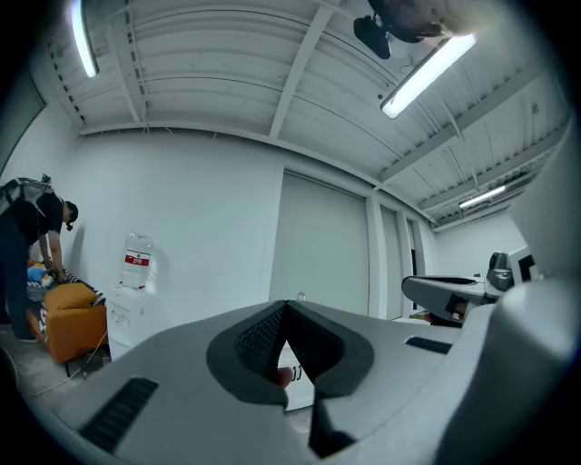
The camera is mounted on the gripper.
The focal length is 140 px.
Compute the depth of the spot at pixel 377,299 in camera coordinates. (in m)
1.58 m
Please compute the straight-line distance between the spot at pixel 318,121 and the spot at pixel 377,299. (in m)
2.38 m
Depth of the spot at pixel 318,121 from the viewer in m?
1.30 m
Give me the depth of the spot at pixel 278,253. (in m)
1.42 m
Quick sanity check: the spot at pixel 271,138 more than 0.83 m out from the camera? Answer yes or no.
yes
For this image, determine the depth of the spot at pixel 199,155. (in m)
1.26 m
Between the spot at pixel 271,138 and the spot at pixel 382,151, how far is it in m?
1.51 m
